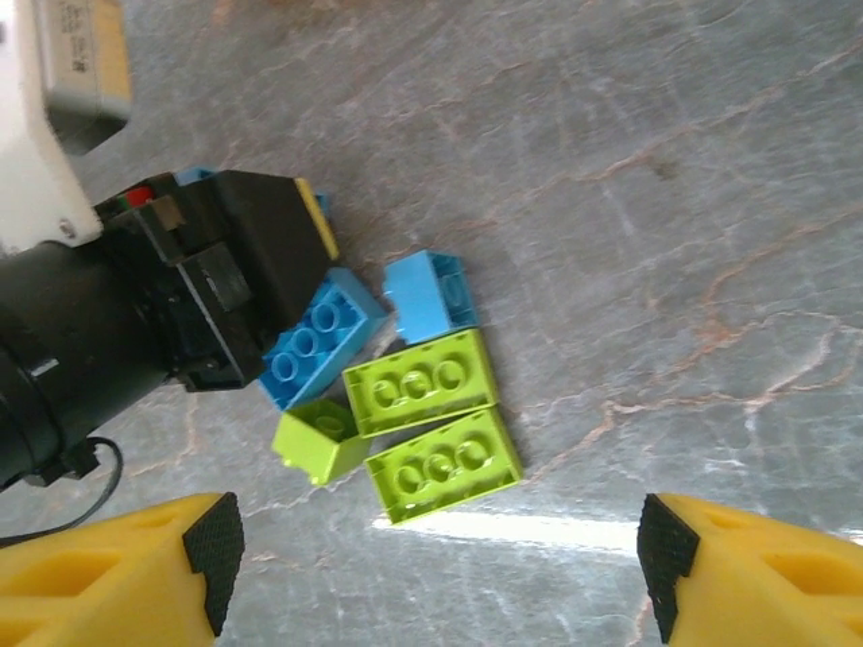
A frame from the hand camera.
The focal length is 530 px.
[request] how far ahead of the gripper tips is the small lime green brick near x=463, y=461 along its axis
[reply] 10.1 cm
[request] Does the small lime green brick near x=463, y=461 sit on the left-hand side of the gripper in this picture? Write 1 for yes and 0 for no.
[reply] 0
[request] teleop check: sideways distance from claw to the small blue lego near x=424, y=283?
[reply] 0.5 cm left
[request] Distance the end effector must still advance to draw even with the small blue lego near x=424, y=283?
[reply] 11.6 cm
